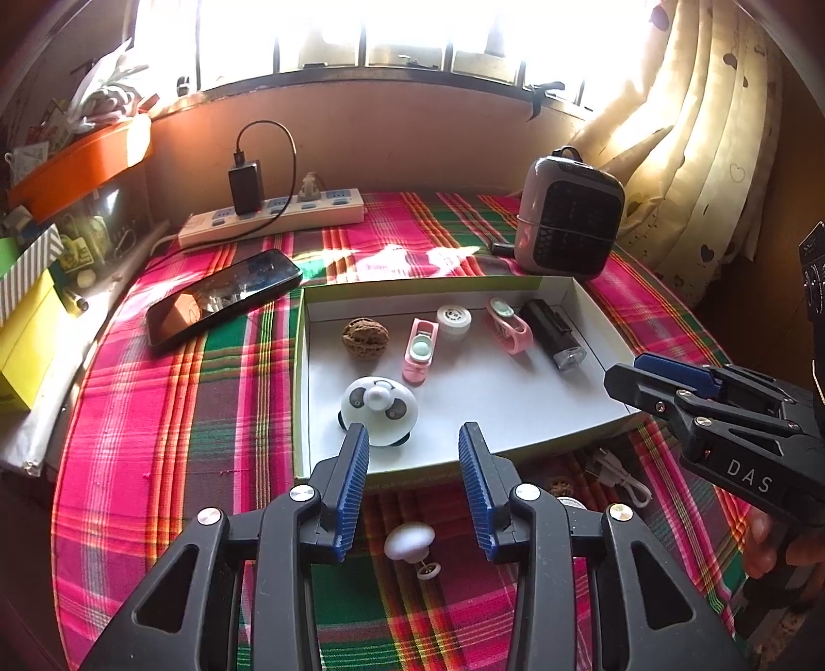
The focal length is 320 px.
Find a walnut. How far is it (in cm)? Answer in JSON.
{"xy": [365, 337], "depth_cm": 20.8}
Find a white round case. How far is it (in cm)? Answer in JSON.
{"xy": [454, 319], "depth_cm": 23.4}
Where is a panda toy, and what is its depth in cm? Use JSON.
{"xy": [379, 411], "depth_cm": 17.5}
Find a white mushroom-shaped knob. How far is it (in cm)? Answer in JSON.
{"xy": [410, 541], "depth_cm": 12.5}
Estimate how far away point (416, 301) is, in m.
0.25
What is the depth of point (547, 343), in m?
0.24
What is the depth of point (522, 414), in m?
0.20
